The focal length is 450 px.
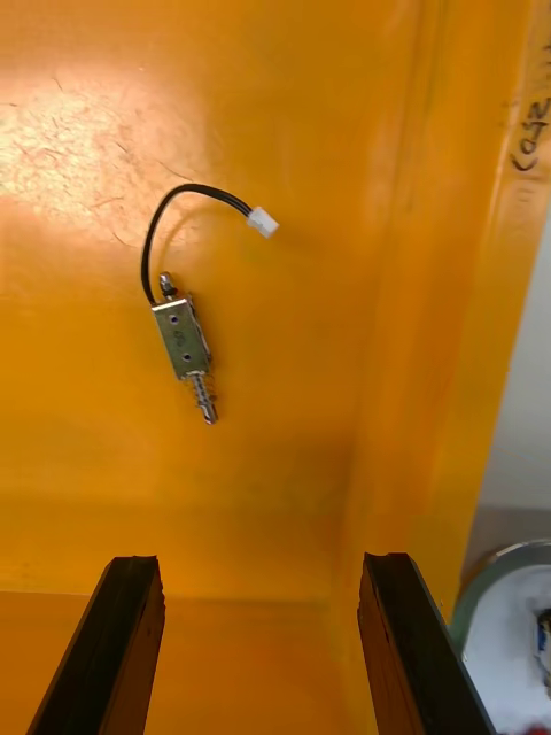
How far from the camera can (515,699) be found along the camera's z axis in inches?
9.61

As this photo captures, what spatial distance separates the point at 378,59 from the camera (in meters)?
0.159

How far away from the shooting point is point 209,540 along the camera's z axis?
21.1cm

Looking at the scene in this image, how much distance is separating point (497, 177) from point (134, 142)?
0.123 m

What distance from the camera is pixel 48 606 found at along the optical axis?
210 millimetres

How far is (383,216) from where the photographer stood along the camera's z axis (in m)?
0.173

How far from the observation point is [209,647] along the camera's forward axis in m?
0.199

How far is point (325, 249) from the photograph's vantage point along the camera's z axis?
17.7cm

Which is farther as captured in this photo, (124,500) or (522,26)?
(124,500)

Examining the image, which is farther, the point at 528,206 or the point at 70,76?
the point at 70,76

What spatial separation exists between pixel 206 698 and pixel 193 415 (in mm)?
112

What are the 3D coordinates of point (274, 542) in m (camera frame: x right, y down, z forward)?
(0.005, 0.088, 0.212)

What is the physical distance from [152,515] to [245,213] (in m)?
0.139

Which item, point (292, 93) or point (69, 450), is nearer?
point (292, 93)

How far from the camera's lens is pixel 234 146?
0.165 meters

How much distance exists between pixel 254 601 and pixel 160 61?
0.771 feet

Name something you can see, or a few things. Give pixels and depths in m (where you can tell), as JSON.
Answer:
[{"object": "black cable", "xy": [147, 254]}, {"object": "bin wall", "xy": [425, 346], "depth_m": 0.142}]

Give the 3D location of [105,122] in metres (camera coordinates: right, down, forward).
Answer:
(-0.058, -0.085, 0.162)
